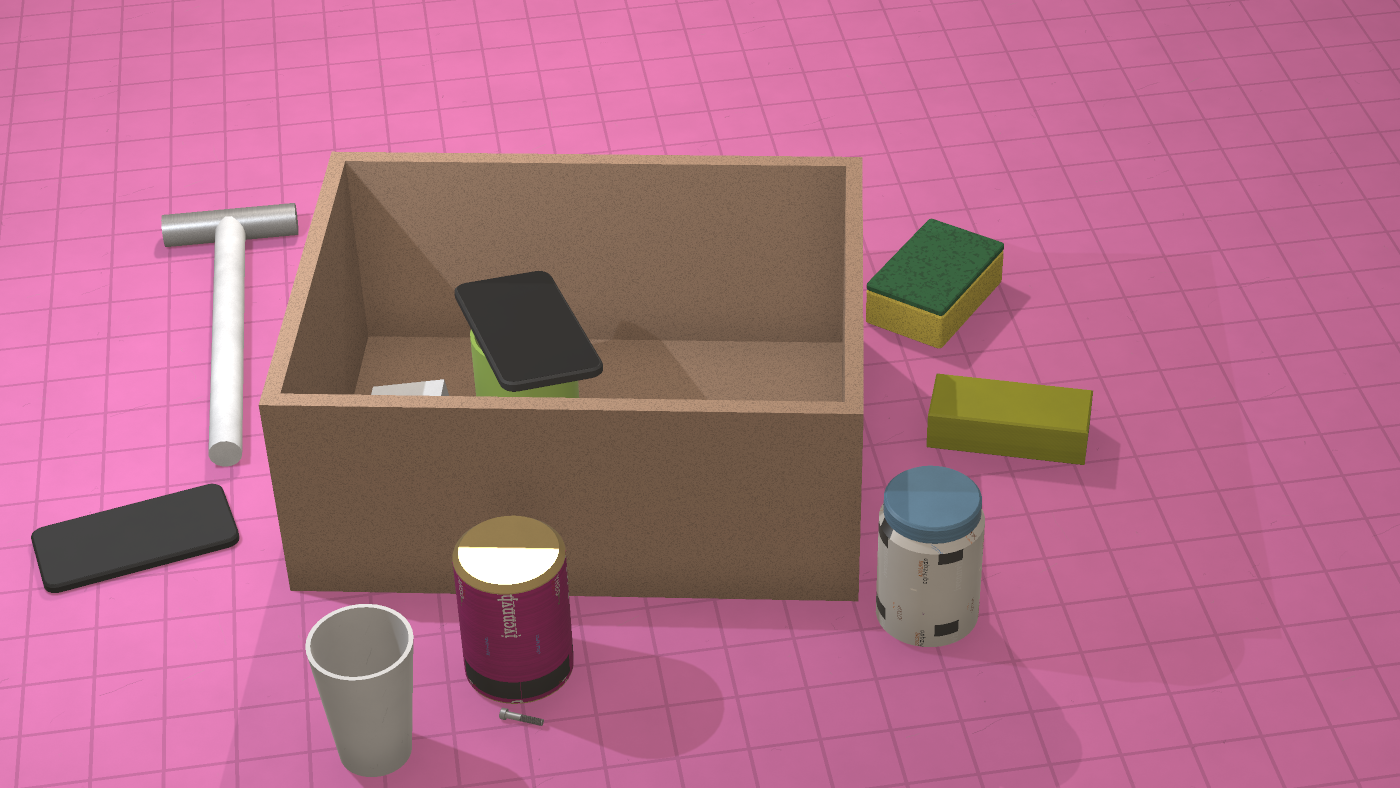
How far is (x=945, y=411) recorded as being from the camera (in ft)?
6.071

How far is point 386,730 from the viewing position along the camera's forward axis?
1.598m

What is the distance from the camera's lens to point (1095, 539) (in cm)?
178.9

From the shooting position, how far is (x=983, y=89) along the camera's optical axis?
7.384 ft

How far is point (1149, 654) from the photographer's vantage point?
1699 mm

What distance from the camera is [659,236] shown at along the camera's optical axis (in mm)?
1909

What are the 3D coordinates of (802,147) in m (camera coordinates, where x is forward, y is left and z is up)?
(2.184, -0.089, 0.215)

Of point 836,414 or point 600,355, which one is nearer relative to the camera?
point 836,414

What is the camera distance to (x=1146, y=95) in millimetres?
2238

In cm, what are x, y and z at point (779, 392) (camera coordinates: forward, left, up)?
(192.0, -6.1, 0.1)

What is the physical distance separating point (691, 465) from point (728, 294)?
297 millimetres

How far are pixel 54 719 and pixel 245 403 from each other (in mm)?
340

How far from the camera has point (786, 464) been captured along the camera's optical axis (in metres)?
1.668

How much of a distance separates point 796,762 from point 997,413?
350 mm

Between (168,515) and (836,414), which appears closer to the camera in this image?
(836,414)

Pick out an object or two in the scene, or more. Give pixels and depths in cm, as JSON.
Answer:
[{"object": "block", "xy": [1009, 419], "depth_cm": 184.2}, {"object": "sponge", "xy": [934, 283], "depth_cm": 196.3}]

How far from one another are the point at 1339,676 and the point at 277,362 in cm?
74.6

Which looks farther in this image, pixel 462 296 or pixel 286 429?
pixel 462 296
